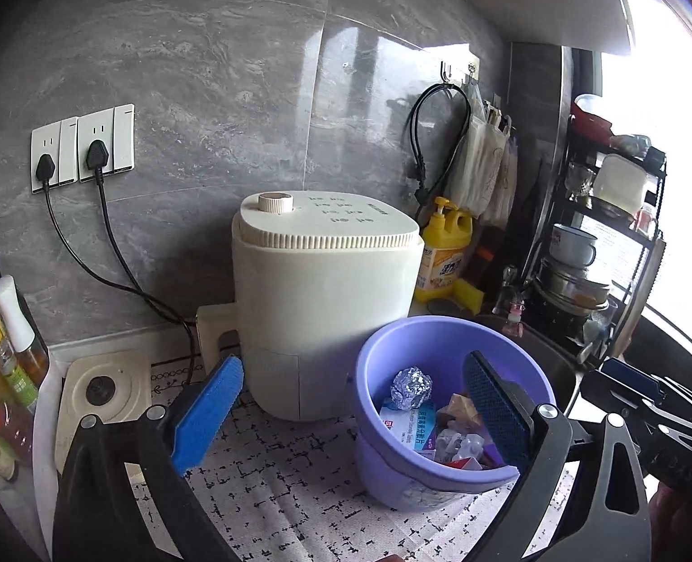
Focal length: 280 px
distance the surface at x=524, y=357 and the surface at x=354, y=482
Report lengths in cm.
around 24.1 cm
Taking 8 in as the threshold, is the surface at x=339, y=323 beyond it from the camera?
yes
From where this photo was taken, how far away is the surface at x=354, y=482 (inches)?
around 10.5 in
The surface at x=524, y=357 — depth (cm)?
around 24.6 cm
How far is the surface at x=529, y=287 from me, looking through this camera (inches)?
around 25.1 in
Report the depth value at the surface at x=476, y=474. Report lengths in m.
around 0.135 m
